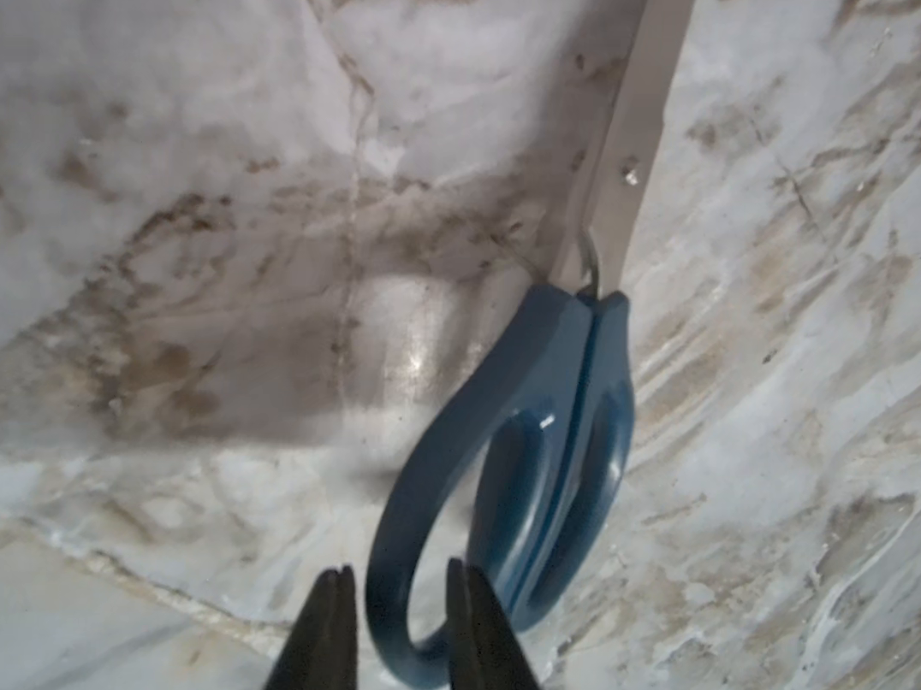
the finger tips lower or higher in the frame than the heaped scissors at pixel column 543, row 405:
lower
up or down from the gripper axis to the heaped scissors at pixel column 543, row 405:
up
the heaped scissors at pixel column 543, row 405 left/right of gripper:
right
